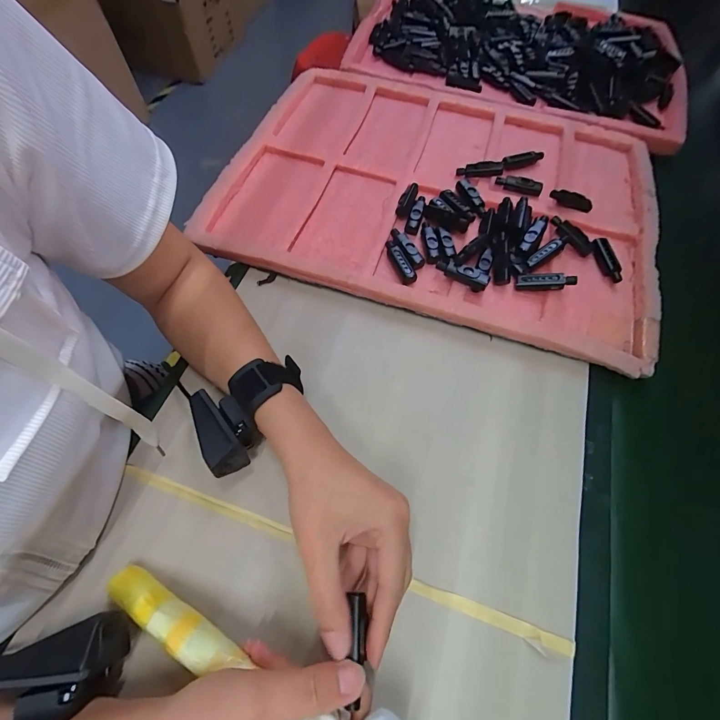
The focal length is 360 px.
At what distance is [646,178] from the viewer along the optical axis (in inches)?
18.09

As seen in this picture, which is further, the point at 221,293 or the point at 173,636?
the point at 221,293

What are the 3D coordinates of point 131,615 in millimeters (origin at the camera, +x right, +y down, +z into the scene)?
(-149, 167, 234)

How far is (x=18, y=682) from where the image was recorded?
8.17 inches

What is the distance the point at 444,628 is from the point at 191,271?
345 mm

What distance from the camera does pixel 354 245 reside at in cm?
40.1

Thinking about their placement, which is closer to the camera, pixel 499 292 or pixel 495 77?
pixel 499 292

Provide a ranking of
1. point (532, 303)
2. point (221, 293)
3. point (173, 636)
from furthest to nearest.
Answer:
point (532, 303) > point (221, 293) > point (173, 636)

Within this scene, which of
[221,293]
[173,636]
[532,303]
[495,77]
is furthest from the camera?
[495,77]

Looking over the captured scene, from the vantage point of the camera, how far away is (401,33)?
23.95 inches

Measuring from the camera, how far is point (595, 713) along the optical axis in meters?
0.24

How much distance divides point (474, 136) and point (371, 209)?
0.20 metres

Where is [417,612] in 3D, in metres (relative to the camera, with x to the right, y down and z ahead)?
(0.042, 0.185, 0.264)

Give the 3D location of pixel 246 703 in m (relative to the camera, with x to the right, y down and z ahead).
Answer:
(-0.058, 0.174, 0.182)

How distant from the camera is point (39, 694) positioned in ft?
0.67

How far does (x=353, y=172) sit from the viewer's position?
17.98 inches

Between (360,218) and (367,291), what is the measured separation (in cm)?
10.7

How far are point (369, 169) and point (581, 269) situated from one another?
27.7 centimetres

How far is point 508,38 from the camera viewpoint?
56.7 cm

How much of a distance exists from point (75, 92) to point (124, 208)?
0.06 meters

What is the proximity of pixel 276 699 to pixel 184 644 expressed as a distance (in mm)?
73

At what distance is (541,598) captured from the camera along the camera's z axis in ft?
1.00

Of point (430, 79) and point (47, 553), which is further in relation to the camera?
point (430, 79)
